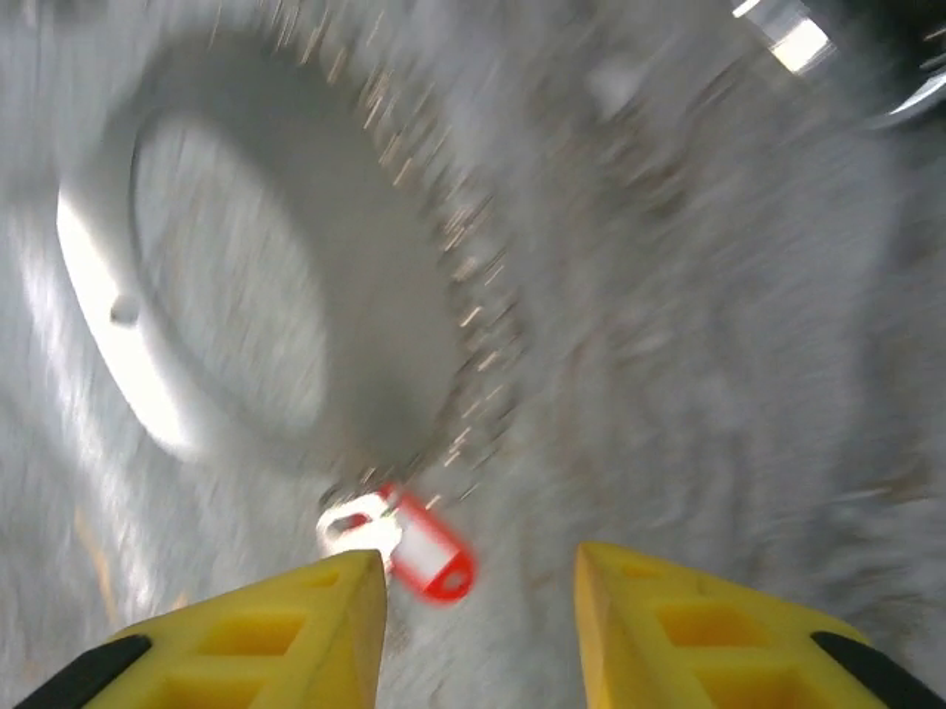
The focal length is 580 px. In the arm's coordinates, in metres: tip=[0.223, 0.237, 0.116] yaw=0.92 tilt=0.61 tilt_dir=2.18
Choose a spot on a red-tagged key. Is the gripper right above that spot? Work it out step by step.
Red-tagged key: at (422, 559)
Spot straight below the gripper: (416, 502)
Error right in the image ~ 0.002 m
Error up in the image ~ -0.019 m
Image right, in the arm's axes = (cos(yaw), sin(yaw)) = (cos(0.92), sin(0.92)) = (0.606, 0.796)
Image up, in the arm's axes = (-sin(yaw), cos(yaw)) = (-0.796, 0.606)
Move = error right * image right + error up * image up = 0.002 * (0.606, 0.796) + (-0.019) * (-0.796, 0.606) = (0.016, -0.010) m
New position = tip + move = (0.223, 0.237) + (0.016, -0.010) = (0.239, 0.227) m
Length of the move = sqrt(0.016**2 + (-0.010)**2) = 0.019 m
Lined up (within 0.02 m)? 0.019 < 0.02, so yes
